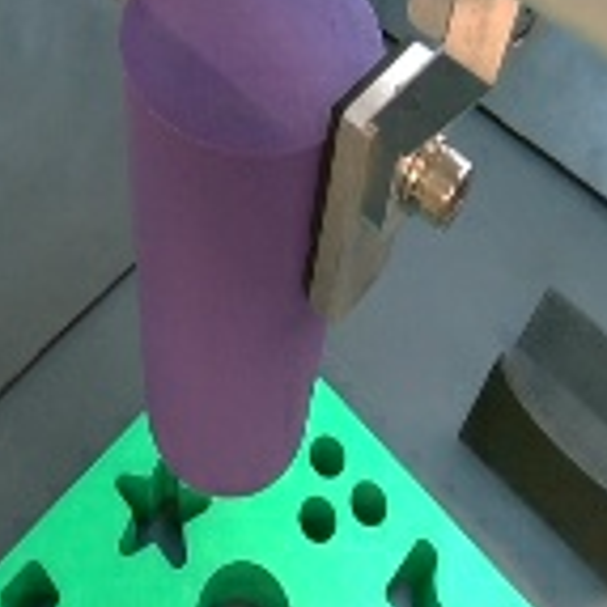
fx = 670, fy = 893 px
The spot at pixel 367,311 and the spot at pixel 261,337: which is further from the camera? The spot at pixel 367,311.
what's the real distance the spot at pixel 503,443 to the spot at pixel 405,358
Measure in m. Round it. 0.08 metres.
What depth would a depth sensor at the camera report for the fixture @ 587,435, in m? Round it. 0.49 metres.
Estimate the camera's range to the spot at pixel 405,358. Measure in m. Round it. 0.51 metres.
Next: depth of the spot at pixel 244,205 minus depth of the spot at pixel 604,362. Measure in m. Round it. -0.38 metres.
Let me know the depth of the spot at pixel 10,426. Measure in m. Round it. 0.43 metres.
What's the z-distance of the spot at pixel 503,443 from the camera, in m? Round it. 0.45 metres.
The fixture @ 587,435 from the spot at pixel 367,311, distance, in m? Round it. 0.16 metres.
